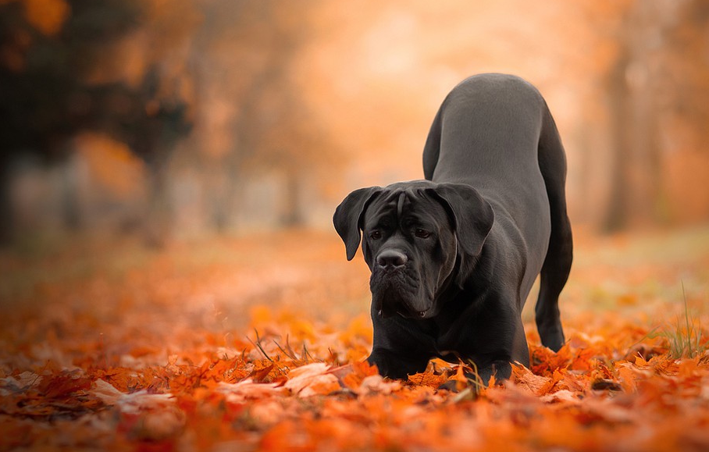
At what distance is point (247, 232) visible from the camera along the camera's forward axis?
28131 millimetres

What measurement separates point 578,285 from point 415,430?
688cm

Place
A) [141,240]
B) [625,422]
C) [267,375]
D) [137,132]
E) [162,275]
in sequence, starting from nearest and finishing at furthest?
[625,422] < [267,375] < [162,275] < [137,132] < [141,240]

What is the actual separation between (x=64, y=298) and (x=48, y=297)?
227 millimetres

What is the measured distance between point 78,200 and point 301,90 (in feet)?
34.3

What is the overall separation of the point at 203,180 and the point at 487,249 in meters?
29.3

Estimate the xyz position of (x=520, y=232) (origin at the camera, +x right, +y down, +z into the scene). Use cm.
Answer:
(96, 4, 444)

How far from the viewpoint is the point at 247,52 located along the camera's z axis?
24.4 metres

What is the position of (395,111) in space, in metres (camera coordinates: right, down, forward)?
(1.41, -3.92, 26.66)

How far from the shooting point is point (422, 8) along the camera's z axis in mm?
20862

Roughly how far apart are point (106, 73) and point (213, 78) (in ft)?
20.7

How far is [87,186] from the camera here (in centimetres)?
3432

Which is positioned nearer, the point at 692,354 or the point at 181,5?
the point at 692,354

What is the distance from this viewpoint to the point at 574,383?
355 cm

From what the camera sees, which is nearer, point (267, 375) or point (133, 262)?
point (267, 375)

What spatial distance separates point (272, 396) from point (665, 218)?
52.1ft

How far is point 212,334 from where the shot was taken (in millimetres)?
6280

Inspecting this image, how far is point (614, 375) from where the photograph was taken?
375 cm

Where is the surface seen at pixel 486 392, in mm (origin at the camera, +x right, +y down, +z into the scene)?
(566, 715, 3319)

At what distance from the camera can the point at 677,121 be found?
896 inches

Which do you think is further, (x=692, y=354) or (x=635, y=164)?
(x=635, y=164)

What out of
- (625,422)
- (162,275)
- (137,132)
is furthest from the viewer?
(137,132)

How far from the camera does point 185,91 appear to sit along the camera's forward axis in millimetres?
17256
